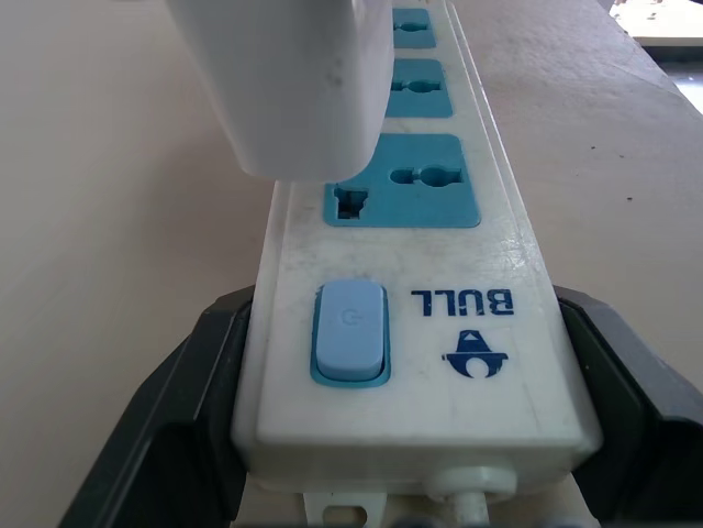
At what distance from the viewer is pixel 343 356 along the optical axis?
0.230 ft

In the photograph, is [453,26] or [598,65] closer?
[453,26]

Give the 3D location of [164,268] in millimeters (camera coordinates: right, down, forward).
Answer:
(-56, 1, 128)

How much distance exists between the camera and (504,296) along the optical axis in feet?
0.26

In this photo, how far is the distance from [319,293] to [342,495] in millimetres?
40

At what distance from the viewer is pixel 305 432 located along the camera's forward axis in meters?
0.07

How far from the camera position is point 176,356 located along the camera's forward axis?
0.233ft

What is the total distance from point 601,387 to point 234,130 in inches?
2.77

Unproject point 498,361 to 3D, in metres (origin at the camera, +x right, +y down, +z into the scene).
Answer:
(0.024, 0.016, 0.072)

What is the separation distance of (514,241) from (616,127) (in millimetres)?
123

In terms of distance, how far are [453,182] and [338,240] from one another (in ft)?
0.11

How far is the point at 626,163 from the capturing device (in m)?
0.16

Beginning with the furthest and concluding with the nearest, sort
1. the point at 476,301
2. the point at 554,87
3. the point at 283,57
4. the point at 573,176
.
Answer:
1. the point at 554,87
2. the point at 573,176
3. the point at 476,301
4. the point at 283,57

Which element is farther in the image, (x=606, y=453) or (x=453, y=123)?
(x=453, y=123)

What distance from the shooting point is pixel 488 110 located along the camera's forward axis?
4.81 inches

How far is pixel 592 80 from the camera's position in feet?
0.64

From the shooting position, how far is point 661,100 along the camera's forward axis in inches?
7.32

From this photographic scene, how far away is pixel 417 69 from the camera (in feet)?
0.45

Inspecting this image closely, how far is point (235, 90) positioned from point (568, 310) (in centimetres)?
6.8

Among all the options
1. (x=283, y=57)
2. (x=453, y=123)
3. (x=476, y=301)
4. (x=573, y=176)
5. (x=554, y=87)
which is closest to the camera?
(x=283, y=57)

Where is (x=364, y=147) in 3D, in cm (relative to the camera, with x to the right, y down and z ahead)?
(0.2, -2.1, 7.6)

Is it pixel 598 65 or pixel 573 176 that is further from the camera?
pixel 598 65

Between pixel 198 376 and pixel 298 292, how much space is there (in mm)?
24
